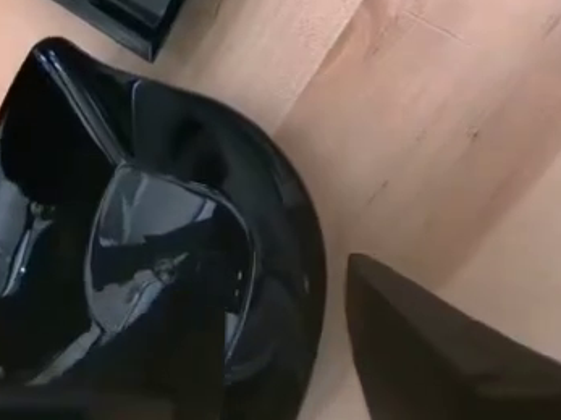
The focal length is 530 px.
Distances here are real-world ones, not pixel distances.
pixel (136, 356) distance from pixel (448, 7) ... 9.0 cm
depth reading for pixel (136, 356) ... 6.2 cm
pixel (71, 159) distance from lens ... 9.7 cm
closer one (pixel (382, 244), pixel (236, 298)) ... Pixel (236, 298)
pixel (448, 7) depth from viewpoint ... 10.7 cm
